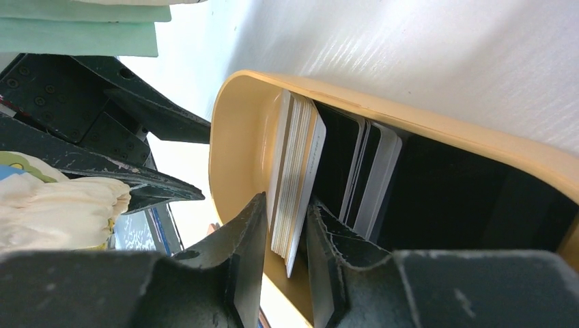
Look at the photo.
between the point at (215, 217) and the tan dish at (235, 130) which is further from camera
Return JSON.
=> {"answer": "point at (215, 217)"}
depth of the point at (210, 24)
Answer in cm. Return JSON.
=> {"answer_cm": 26.2}
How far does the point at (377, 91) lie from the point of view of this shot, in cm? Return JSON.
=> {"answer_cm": 14.2}
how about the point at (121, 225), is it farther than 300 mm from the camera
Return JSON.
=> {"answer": true}
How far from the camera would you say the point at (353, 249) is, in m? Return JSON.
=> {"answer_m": 0.078}
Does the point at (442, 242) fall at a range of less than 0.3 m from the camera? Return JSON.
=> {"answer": true}
